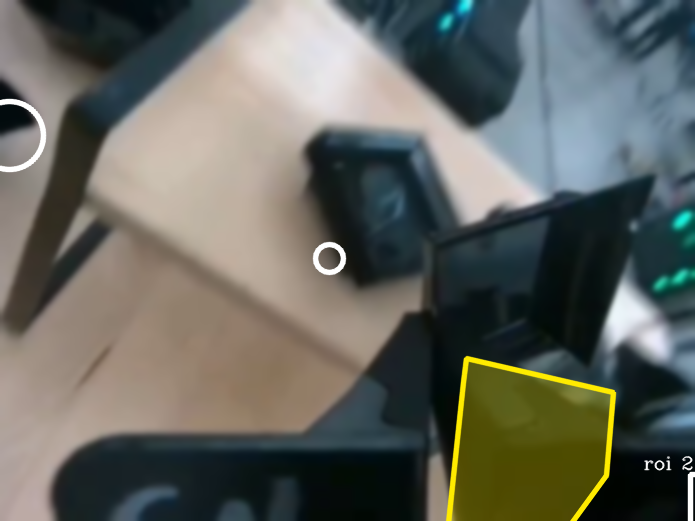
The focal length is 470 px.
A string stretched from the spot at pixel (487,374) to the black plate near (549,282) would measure 0.049 metres.
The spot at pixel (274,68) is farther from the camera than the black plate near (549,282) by 0.108 metres.
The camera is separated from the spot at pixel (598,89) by 3.905 metres.
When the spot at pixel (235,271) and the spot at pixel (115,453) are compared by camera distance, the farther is the spot at pixel (235,271).
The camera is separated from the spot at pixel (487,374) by 0.073 metres.
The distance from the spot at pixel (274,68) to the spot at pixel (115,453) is 0.211 metres.
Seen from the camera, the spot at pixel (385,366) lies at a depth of 0.076 metres.
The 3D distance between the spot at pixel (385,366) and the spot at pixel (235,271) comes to 0.104 metres.
